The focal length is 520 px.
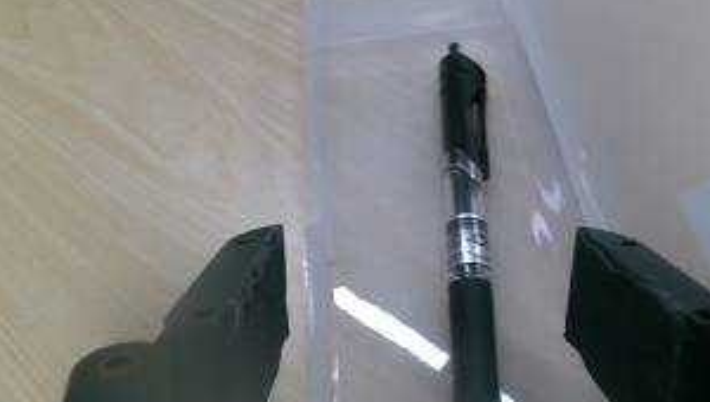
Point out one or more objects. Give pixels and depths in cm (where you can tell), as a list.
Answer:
- open clear plastic case (379, 173)
- black click pen (469, 256): 13.8 cm

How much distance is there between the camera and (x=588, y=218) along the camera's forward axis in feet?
0.492

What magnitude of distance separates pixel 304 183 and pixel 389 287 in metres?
0.048

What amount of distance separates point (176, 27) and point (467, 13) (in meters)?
0.124

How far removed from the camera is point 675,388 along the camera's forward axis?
2.61 inches

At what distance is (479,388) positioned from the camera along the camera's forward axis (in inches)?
4.76

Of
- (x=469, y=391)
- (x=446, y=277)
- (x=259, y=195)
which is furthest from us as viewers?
(x=259, y=195)

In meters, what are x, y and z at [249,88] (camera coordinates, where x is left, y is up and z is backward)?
(0.040, 0.043, -0.202)

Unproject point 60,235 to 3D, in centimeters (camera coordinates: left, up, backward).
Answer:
(9.7, -1.2, -17.4)

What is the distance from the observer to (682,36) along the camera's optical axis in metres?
0.187

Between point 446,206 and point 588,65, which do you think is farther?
point 588,65

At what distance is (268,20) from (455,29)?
3.11 inches

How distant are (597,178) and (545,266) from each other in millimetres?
37

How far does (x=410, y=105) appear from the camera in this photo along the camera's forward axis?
185 millimetres

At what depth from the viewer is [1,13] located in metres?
0.256

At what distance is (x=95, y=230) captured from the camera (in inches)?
6.80

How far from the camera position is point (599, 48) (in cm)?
19.0

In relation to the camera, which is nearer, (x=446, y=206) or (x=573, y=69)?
(x=446, y=206)
